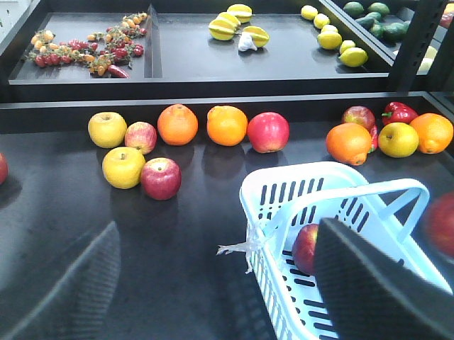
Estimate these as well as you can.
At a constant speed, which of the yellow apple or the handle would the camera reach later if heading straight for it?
The yellow apple
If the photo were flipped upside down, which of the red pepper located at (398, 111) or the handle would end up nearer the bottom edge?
The red pepper
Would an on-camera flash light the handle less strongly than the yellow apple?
No
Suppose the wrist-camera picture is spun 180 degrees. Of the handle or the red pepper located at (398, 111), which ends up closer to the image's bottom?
The red pepper
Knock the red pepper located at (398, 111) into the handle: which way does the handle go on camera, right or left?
Left
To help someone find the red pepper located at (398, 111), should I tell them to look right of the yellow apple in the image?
Yes
